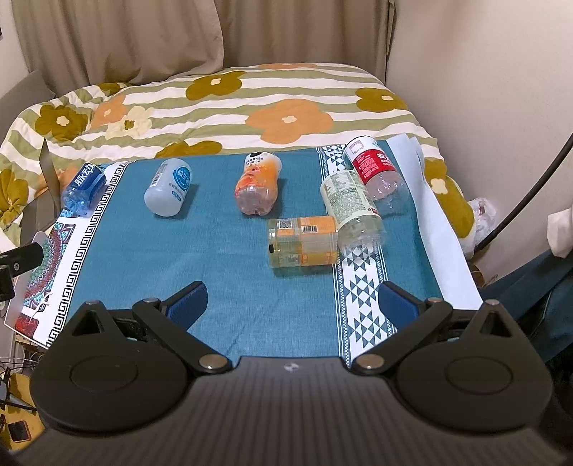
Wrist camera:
Operator: Now determine: the blue-labelled bottle at (83, 190) or the pale-labelled bottle at (353, 212), which is farther from the camera?
Robot: blue-labelled bottle
Operator: Planning a pinch grasp: is the orange-printed bottle at (258, 186) narrower than the 0.92 in finger gap? True or false?
Robot: False
Operator: Say the depth of the blue tablecloth at (229, 287). Give it in inches.
Robot: 12.2
Operator: I'd like the distance from the camera to the milky white bottle at (168, 192). Give it in inches.
Robot: 13.6
Operator: Before the grasp: does the orange-labelled bottle at (304, 242) fit within a 2 in grip aperture? True or false?
Robot: False
Operator: At what distance from the camera does the orange-printed bottle at (258, 186) appear? Give it in inches.
Robot: 13.3
